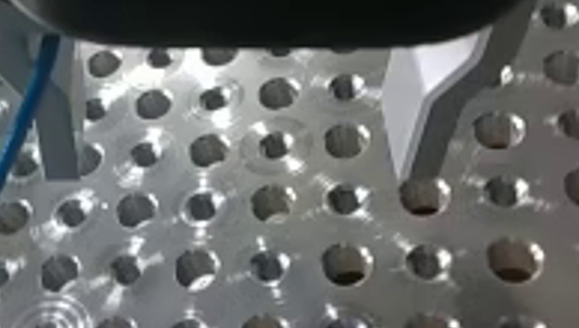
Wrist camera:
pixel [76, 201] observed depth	18.8 centimeters
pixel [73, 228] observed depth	18.4 centimeters
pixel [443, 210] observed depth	17.2 centimeters
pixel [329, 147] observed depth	18.7 centimeters
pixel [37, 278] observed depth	17.8 centimeters
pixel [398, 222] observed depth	17.2 centimeters
